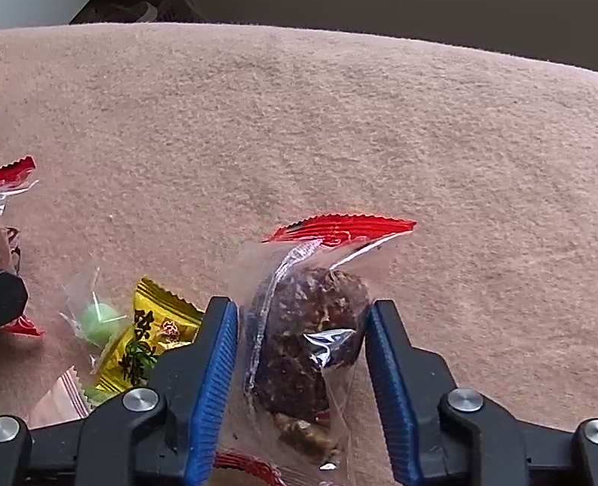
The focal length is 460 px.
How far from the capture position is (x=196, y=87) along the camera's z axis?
206 millimetres

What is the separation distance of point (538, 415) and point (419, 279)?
0.193 feet

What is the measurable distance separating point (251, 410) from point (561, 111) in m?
0.16

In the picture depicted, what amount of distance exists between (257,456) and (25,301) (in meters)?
0.10

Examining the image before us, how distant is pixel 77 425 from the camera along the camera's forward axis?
0.07 meters

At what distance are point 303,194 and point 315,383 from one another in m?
0.08

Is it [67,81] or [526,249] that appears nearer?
[526,249]

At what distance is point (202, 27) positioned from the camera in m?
0.23

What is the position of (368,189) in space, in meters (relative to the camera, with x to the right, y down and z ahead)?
(0.025, -0.019, 0.164)

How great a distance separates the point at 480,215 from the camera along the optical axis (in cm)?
15.0

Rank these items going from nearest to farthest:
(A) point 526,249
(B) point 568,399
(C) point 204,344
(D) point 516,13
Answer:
(C) point 204,344
(B) point 568,399
(A) point 526,249
(D) point 516,13

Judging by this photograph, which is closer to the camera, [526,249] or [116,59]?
[526,249]

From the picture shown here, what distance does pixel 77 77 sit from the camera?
0.763 ft

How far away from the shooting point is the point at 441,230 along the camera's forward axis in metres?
0.15

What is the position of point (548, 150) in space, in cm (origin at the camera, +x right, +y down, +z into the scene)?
(9.4, -3.3, 15.4)

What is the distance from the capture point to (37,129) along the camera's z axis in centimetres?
22.1

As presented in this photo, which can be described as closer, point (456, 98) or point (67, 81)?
point (456, 98)

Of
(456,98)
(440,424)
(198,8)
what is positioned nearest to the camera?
(440,424)

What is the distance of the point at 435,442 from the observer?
73 mm

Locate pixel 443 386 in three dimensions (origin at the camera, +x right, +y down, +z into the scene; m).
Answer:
(0.028, 0.029, 0.085)

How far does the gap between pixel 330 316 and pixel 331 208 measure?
59mm

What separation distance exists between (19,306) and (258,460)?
104 millimetres

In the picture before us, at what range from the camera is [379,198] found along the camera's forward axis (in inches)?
6.36
